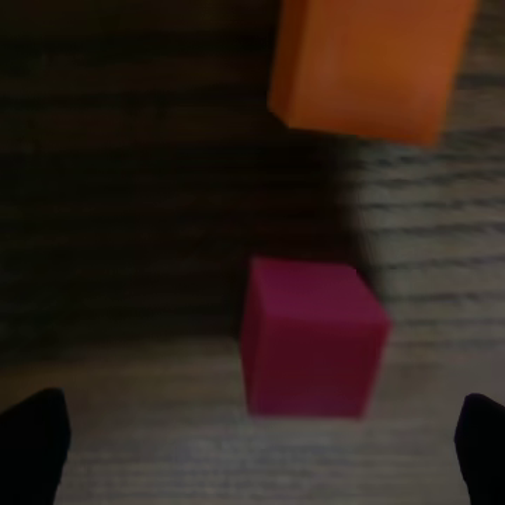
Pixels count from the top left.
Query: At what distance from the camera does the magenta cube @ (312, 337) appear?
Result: It's 8.7 centimetres away.
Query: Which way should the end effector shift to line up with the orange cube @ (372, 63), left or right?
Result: Right, judging by the image.
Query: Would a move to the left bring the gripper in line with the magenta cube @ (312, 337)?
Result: no
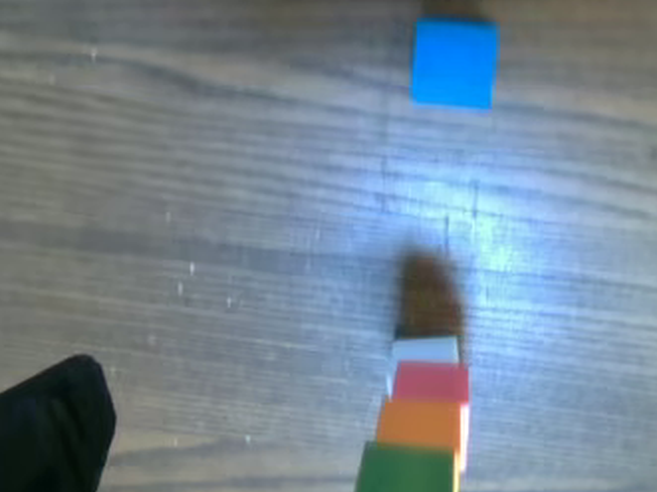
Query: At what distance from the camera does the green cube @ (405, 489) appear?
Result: It's 17.0 centimetres away.
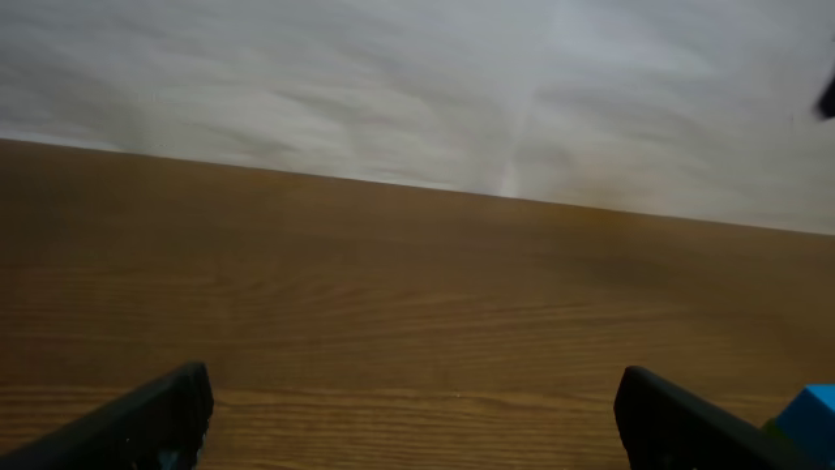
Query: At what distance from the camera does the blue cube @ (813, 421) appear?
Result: It's 21.8 centimetres away.
